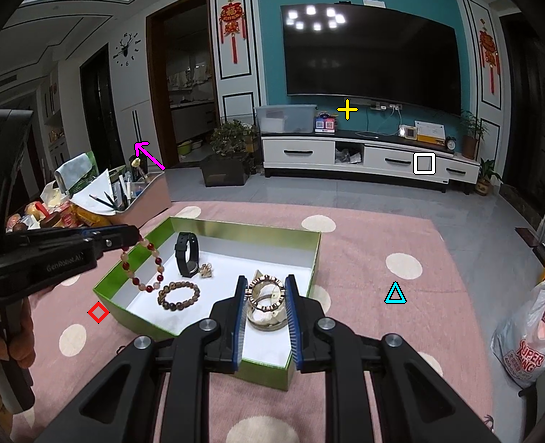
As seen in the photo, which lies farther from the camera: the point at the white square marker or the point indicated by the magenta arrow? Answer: point indicated by the magenta arrow
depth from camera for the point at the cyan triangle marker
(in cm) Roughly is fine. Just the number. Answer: 29
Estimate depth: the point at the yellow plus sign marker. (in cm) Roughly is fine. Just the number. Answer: 174
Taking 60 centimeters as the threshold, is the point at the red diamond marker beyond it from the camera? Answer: no
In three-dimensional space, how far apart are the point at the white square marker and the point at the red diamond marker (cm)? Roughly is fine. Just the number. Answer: 208
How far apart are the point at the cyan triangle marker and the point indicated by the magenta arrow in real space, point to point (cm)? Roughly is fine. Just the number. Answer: 322
